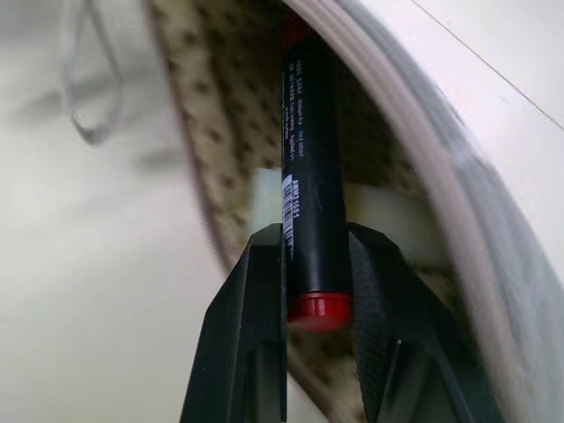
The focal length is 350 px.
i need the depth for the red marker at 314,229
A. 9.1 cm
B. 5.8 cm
A.
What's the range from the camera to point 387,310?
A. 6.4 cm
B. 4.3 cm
A.
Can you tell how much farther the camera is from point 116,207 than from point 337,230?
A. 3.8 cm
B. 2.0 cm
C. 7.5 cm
A.
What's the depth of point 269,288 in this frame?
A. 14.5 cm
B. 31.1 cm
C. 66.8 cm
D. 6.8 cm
D.
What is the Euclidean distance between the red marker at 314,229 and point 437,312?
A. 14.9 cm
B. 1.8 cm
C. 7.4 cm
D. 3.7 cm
D.
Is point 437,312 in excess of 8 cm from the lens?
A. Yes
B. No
B.
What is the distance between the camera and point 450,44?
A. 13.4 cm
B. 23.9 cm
B.
